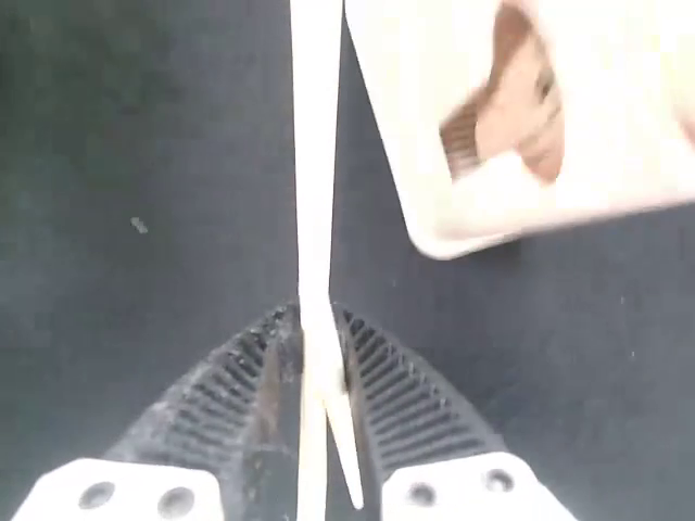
Could you work out the distance between point (80, 150) and point (671, 364), in centimetres? 32 cm
For this image, determine the depth of point (61, 372). (in centimetres) 22 cm
Camera distance of point (432, 257), in centimetres? 25 cm
